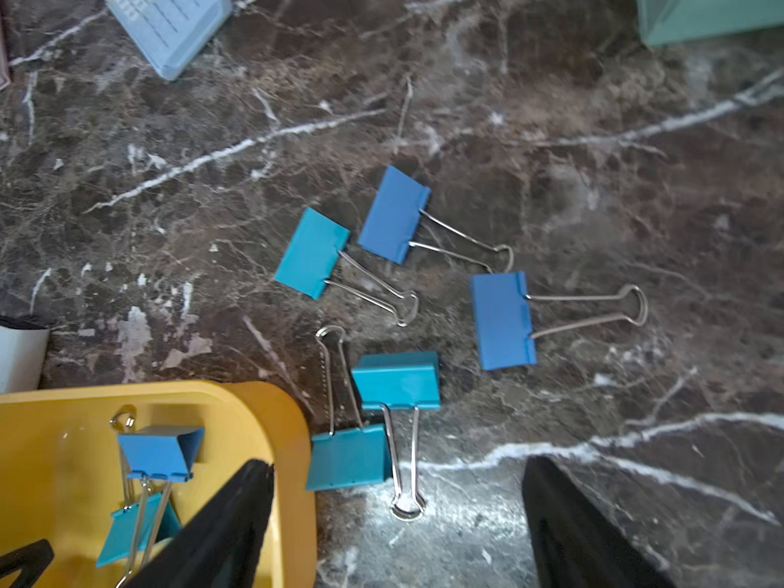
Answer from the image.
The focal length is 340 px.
Question: To make the blue clip at column 161, row 450's bounding box enclose the teal binder clip at column 320, row 239 as well, do you extend it on the right or left side? Format: JSON
Answer: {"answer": "right"}

Question: If the image's left-right axis were kept as is, which side of the teal binder clip at column 320, row 239 would the blue clip at column 161, row 450 be on: right or left? Format: JSON
Answer: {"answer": "left"}

Question: To crop the teal binder clip at column 320, row 239 out of the photo while keeping the blue clip at column 161, row 450, which edge should you trim from: top or bottom? Format: JSON
Answer: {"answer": "top"}

Question: With pixel rows counted downward from the top edge, which has the larger row number, the teal binder clip at column 320, row 239 or the blue clip at column 161, row 450? Format: JSON
Answer: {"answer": "the blue clip"}

